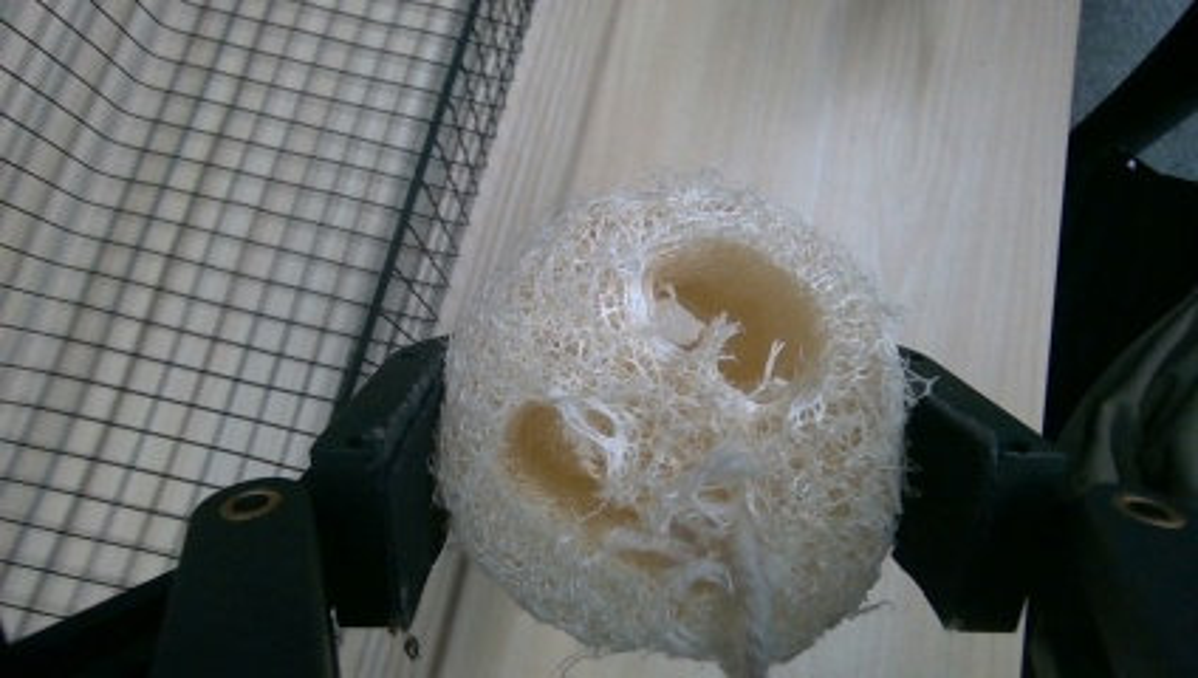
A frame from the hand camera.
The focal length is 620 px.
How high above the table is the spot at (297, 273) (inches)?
~0 inches.
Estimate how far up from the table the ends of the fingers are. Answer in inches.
~5 inches.
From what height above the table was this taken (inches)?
~9 inches.
